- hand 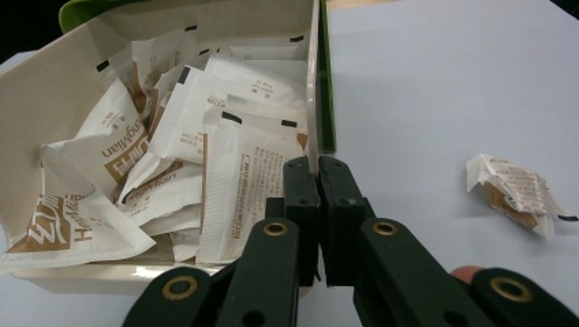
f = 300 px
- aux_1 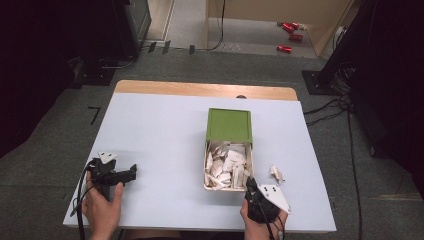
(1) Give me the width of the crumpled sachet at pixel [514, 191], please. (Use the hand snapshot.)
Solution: 2.7 cm wide.
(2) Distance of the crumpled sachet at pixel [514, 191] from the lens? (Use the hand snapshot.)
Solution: Estimated at 16.5 cm.
